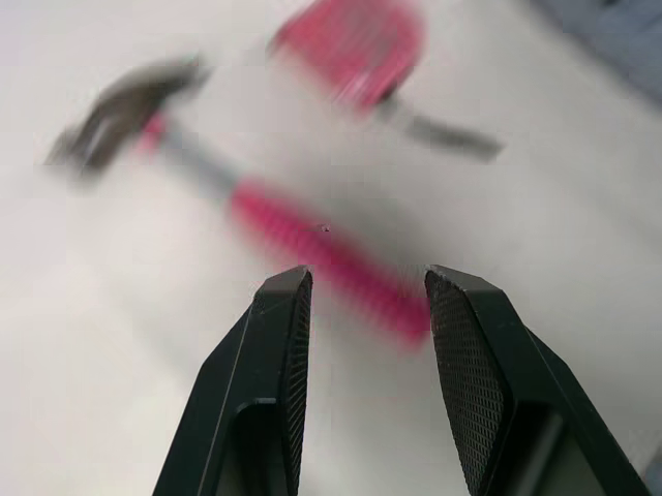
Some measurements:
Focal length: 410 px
The distance between the lens and the hammer seen at (279,226) is seventeen centimetres.
The distance between the lens and point (289,353) is six centimetres.
The distance between the lens and point (558,50) is twenty-one centimetres.
The distance between the lens and point (507,350) is six centimetres.
The distance between the lens and point (430,119) is twenty centimetres.
The distance between the lens and point (392,116) is twenty centimetres.
